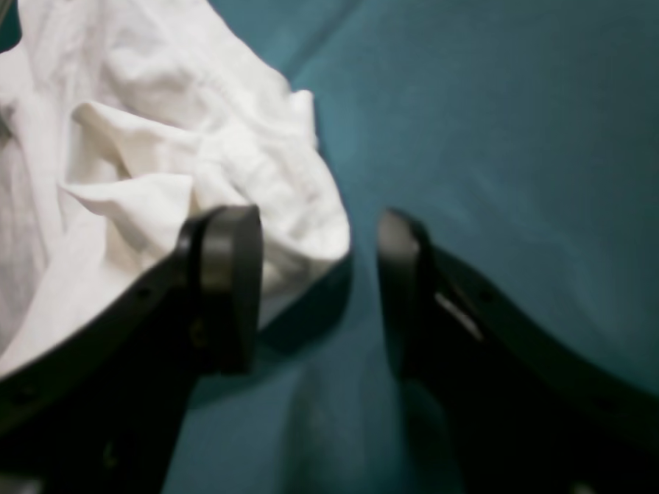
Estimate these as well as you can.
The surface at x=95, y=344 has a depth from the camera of six centimetres.
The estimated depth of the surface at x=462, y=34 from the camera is fourteen centimetres.
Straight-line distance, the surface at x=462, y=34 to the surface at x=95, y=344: fifteen centimetres.
